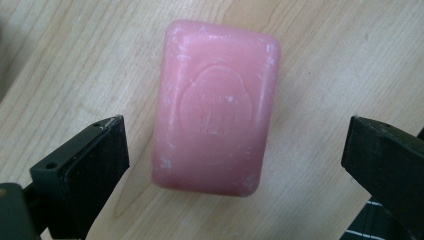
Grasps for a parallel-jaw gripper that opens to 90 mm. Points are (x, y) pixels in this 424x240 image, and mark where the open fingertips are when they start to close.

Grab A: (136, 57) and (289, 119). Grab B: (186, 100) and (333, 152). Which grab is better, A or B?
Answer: A

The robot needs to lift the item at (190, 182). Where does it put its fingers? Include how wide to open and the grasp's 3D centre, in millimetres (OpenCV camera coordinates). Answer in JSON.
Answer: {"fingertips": [[141, 99], [279, 119]], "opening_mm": 75, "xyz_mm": [0, -6, 116]}

